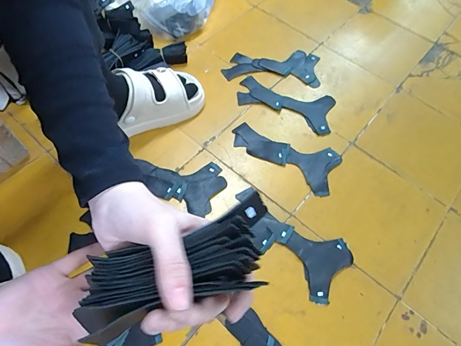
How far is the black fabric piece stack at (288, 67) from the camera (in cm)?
70.2
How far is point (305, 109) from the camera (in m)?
0.66
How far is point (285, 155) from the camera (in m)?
0.59
